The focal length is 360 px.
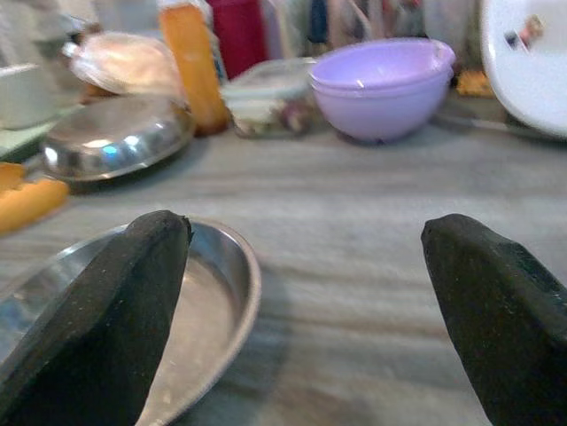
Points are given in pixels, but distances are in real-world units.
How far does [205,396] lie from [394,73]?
362 mm

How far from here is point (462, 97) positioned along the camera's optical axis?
419 mm

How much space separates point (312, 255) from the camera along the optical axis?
0.235m

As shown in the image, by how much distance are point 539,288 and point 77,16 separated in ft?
2.723

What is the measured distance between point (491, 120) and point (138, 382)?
388 millimetres

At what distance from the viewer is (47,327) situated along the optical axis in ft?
0.184

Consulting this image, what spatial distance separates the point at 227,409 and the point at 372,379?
0.214 ft

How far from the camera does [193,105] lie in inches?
17.65

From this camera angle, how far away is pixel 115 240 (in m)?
0.077

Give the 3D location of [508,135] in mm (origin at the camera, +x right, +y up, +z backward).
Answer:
(209, 66, -329)

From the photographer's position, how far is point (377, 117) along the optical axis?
333mm

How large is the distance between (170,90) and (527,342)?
475 mm

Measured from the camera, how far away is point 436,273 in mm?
95

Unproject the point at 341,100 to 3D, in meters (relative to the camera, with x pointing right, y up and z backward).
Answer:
(0.055, 0.099, -0.335)

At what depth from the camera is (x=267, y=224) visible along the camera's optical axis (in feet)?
0.897

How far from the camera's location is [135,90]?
457mm

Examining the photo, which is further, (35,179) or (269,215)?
(35,179)

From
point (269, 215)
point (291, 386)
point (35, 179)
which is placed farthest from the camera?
point (35, 179)

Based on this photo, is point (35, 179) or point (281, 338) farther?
point (35, 179)

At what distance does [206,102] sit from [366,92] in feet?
0.712

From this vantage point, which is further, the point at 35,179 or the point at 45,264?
the point at 35,179

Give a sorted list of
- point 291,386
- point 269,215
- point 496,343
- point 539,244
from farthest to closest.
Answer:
point 269,215 → point 539,244 → point 291,386 → point 496,343

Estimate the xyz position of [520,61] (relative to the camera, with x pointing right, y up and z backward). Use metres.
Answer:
(0.199, 0.121, -0.299)
